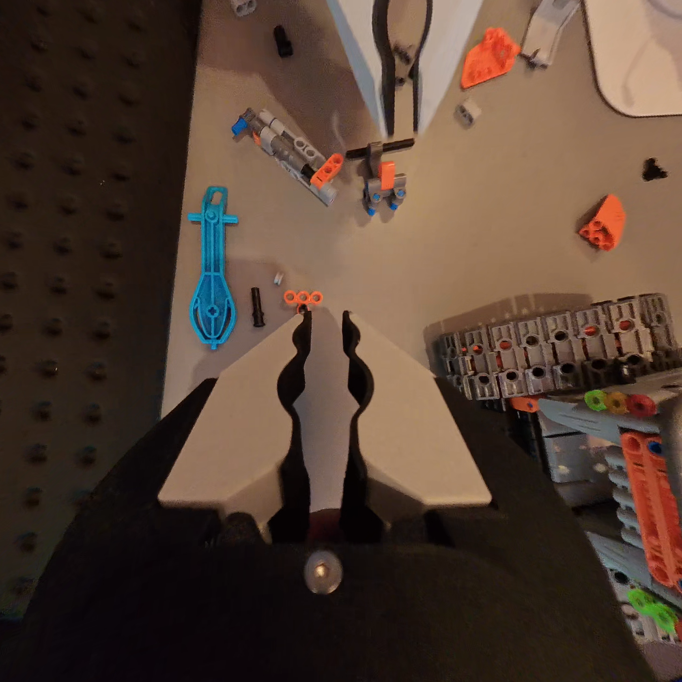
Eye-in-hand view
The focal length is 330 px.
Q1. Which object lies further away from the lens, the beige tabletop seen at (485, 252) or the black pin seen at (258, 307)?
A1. The beige tabletop.

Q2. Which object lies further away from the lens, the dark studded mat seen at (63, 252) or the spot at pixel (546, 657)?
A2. The dark studded mat seen at (63, 252).

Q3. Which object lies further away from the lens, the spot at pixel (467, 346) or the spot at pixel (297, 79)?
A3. The spot at pixel (297, 79).

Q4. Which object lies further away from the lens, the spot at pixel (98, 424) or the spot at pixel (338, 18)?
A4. The spot at pixel (98, 424).

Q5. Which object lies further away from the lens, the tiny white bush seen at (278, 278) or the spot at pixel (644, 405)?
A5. The tiny white bush seen at (278, 278).

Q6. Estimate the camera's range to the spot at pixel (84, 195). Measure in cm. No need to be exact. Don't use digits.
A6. Seventeen centimetres.

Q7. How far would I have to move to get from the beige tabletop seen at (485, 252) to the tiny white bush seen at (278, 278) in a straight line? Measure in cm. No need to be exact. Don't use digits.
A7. Fourteen centimetres.

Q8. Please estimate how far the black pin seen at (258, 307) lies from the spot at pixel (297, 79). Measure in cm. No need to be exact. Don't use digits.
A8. Fifteen centimetres.

